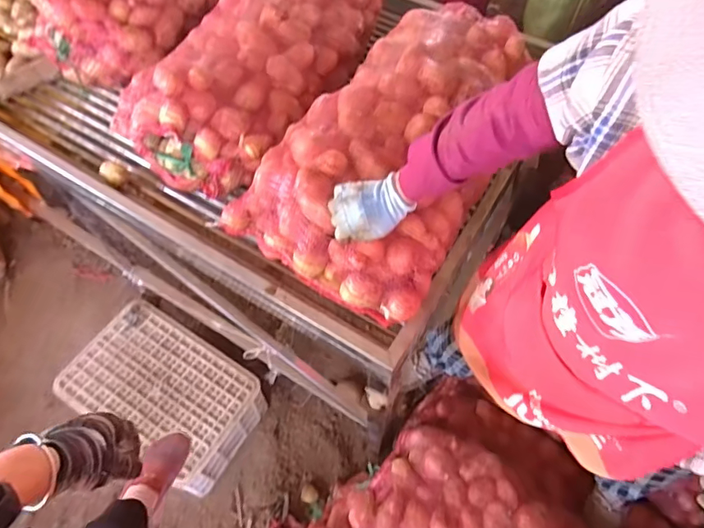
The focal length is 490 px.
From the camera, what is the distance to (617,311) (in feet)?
1.54

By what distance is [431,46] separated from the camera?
3.054ft

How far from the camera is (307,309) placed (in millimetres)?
892

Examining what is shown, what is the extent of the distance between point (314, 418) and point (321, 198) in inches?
41.16

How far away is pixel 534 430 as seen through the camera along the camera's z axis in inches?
50.50

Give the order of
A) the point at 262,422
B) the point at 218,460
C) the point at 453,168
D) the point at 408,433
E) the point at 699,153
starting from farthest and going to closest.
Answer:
the point at 262,422, the point at 218,460, the point at 408,433, the point at 453,168, the point at 699,153

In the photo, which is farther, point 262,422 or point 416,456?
point 262,422

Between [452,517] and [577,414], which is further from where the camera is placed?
[452,517]

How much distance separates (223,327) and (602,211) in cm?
114.6

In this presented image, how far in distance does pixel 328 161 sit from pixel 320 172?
3.3 centimetres

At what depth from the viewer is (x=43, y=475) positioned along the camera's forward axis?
390 millimetres

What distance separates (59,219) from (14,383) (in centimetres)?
58.8

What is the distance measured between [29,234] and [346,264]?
1.77 metres

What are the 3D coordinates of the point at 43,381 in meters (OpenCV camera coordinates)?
(-1.076, 0.408, 1.717)

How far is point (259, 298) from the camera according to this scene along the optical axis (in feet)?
3.03

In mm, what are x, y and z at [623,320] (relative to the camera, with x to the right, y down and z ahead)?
(264, 55, 470)

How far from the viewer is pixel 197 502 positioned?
4.958 feet

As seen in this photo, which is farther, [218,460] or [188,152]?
[218,460]

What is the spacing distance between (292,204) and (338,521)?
83.4cm

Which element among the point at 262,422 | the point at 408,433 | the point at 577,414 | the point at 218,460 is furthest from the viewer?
the point at 262,422

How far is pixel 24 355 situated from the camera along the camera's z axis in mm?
1760

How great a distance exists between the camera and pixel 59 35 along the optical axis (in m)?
1.13

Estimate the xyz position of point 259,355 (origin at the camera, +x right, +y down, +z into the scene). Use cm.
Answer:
(-24.7, 24.4, 131.3)
